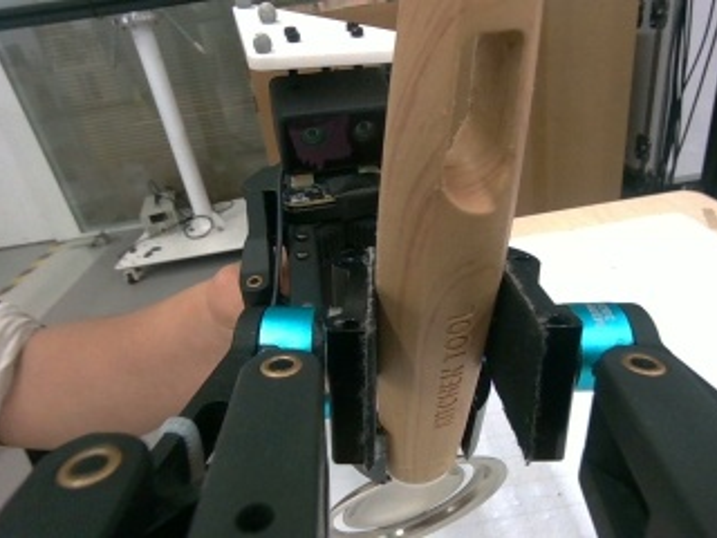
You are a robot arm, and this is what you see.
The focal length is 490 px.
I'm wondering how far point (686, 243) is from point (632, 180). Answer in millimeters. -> 1660 mm
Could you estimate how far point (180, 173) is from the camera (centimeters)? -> 253.3 cm
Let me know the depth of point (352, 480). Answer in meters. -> 0.314 m
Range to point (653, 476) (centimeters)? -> 5.3 cm
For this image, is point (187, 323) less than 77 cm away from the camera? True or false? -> true
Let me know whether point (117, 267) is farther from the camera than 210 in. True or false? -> false
